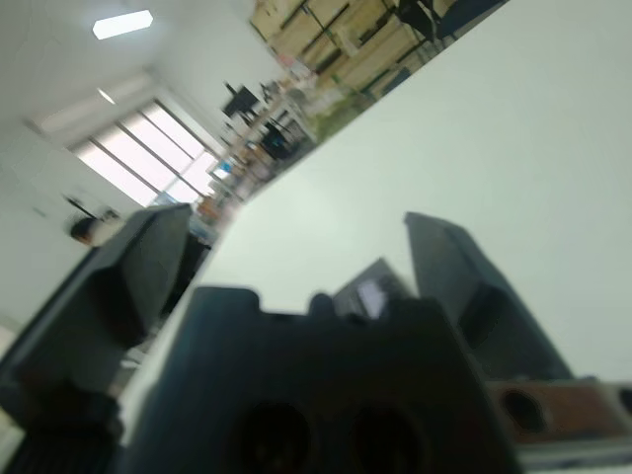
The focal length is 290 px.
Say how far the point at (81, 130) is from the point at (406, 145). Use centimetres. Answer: That's roughly 489.8cm.
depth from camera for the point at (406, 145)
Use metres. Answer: About 0.381m.
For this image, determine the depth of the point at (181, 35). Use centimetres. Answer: Somewhere near 463.4cm.
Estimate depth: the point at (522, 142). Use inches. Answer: Roughly 9.1in from the viewpoint.
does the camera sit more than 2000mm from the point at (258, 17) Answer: Yes
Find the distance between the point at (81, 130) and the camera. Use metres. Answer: It's about 3.935m away.
